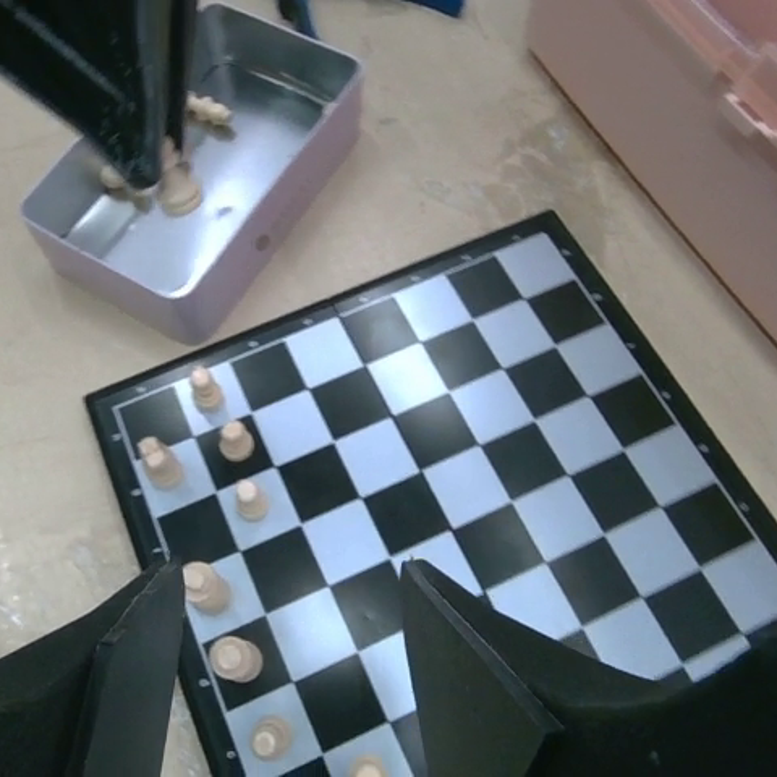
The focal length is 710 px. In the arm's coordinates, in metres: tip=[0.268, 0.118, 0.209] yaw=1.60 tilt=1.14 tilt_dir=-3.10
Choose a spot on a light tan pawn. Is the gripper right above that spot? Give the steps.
Light tan pawn: at (237, 656)
Where the gripper would land: (310, 640)
Gap right in the picture ≈ -0.031 m
Gap up in the picture ≈ -0.007 m
Picture right, in the arm's axes = (cos(yaw), sin(yaw)) = (cos(1.60), sin(1.60)) = (-0.029, 1.000)
Picture up, in the arm's axes = (-sin(yaw), cos(yaw)) = (-1.000, -0.029)
Move = gap right × picture right + gap up × picture up = -0.031 × (-0.029, 1.000) + (-0.007) × (-1.000, -0.029) = (0.008, -0.031) m
Target = tip + move = (0.268, 0.118) + (0.008, -0.031) = (0.276, 0.087) m
Distance to move = √(0.008² + (-0.031)²) = 0.032 m
Lined up (within 0.02 m)? 0.032 ≥ 0.02, so no
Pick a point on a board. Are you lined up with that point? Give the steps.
Board: at (465, 411)
Where the gripper would land: (310, 640)
Gap right in the picture ≈ 0.080 m
Gap up in the picture ≈ 0.110 m
Picture right, in the arm's axes = (cos(yaw), sin(yaw)) = (cos(1.60), sin(1.60)) = (-0.029, 1.000)
Picture up, in the arm's axes = (-sin(yaw), cos(yaw)) = (-1.000, -0.029)
Move = gap right × picture right + gap up × picture up = 0.080 × (-0.029, 1.000) + 0.110 × (-1.000, -0.029) = (-0.112, 0.077) m
Target = tip + move = (0.268, 0.118) + (-0.112, 0.077) = (0.156, 0.195) m
Distance to move = √((-0.112)² + 0.077²) = 0.136 m
Lined up (within 0.02 m)? 0.136 ≥ 0.02, so no
